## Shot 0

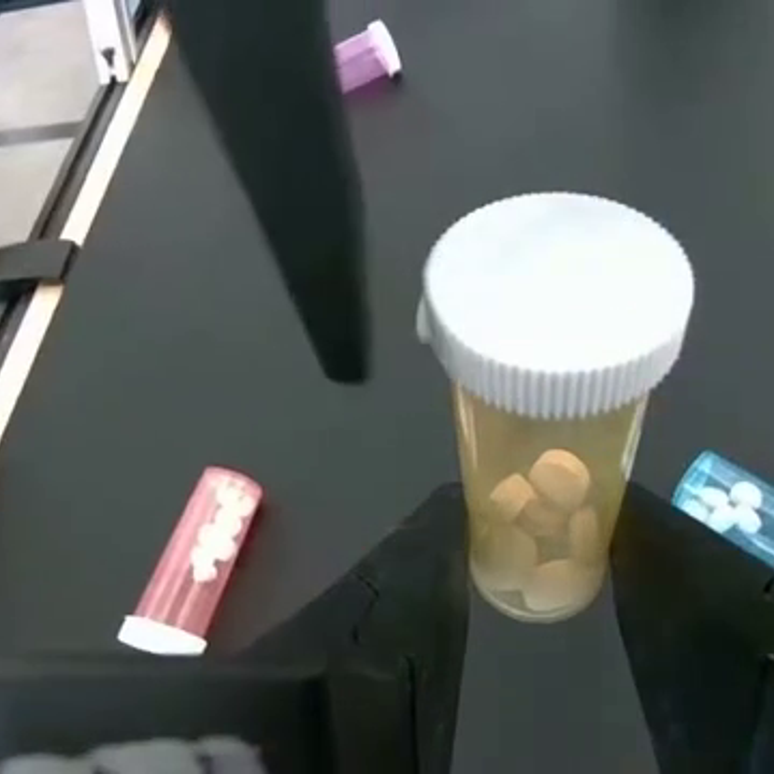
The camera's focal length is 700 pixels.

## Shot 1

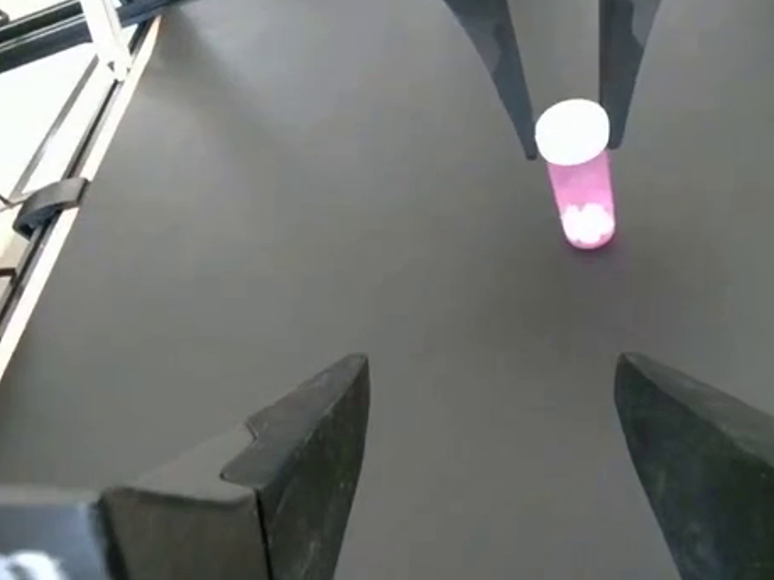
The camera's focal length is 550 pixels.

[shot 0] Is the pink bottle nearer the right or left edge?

left

